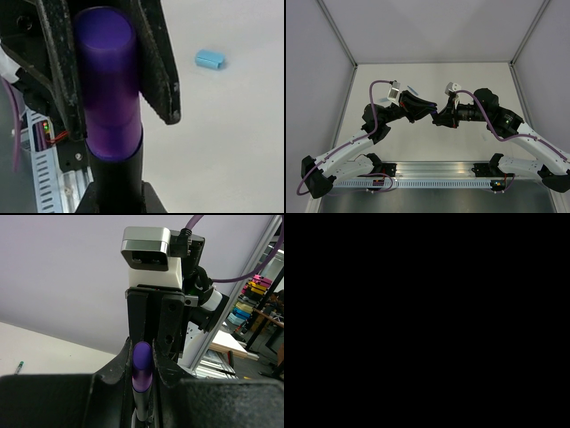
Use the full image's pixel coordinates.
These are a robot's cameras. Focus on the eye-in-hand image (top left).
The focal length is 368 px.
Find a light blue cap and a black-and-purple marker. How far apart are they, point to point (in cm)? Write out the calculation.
Light blue cap: pixel (209, 59), depth ≈ 55.4 cm
Black-and-purple marker: pixel (106, 82), depth ≈ 8.3 cm
Offset across the image ≈ 16.8 cm
Depth offset = 55.4 - 8.3 = 47.1 cm
Straight-line distance = sqrt(offset across the image^2 + depth offset^2) = sqrt(16.8^2 + 47.1^2) = 50.0 cm
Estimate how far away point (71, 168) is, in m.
0.551
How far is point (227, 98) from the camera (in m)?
0.534
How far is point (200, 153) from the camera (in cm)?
51.0
